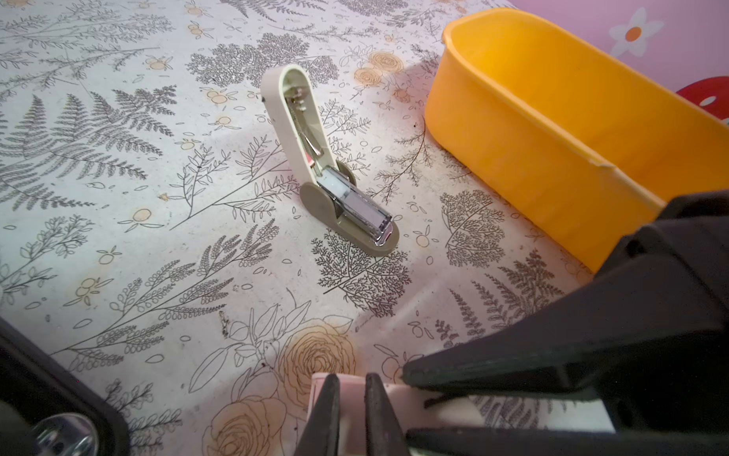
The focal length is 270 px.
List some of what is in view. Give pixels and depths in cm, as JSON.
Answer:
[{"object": "yellow tray", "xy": [520, 152], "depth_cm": 18.4}, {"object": "beige stapler", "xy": [314, 159], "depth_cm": 15.1}]

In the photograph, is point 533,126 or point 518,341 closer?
point 518,341

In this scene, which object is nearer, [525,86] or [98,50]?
[98,50]

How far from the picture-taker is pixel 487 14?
23.9 cm

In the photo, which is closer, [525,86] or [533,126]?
[533,126]

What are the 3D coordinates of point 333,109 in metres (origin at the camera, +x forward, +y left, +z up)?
(0.234, 0.028, 0.097)

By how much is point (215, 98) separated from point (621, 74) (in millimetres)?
347

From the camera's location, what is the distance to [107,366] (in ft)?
0.360

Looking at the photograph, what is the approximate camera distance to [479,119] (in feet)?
0.628

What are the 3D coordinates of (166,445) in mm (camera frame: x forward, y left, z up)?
(102, 81, -82)

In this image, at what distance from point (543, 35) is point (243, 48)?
287mm

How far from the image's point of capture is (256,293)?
140 mm

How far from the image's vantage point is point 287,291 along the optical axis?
5.66 inches

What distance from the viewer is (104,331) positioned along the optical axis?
0.380 ft

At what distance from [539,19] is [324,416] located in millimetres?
347

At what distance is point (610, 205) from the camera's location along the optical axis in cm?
16.2

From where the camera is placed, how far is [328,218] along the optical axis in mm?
166

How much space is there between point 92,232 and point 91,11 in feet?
0.744
